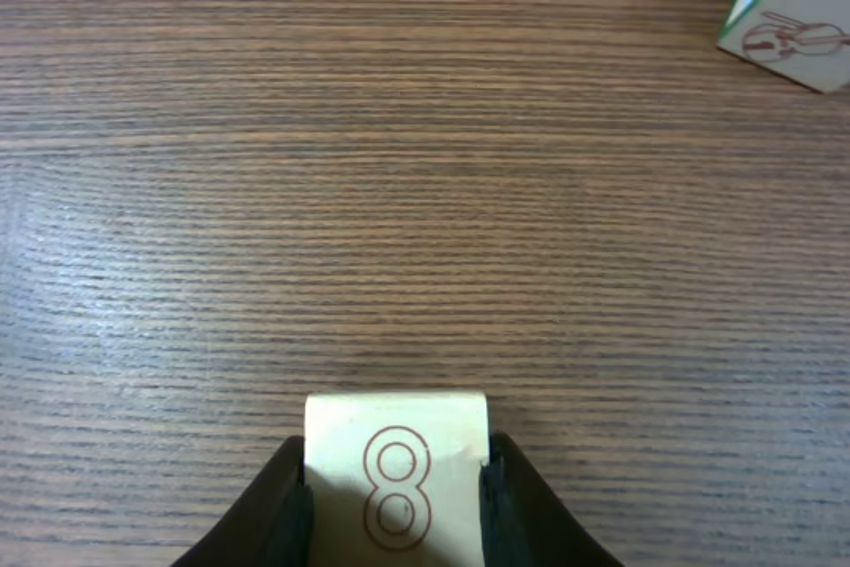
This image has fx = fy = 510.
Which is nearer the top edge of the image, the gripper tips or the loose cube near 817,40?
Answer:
The loose cube near 817,40 is closer to the top edge than the gripper tips.
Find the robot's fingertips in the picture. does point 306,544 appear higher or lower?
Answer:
Point 306,544 is lower in the picture.
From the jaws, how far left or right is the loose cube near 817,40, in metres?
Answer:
For the loose cube near 817,40: 0.096 m right.
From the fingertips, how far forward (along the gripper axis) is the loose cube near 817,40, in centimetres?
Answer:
The loose cube near 817,40: 5.8 cm.
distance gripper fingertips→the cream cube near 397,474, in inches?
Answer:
I estimate 0.5 in.
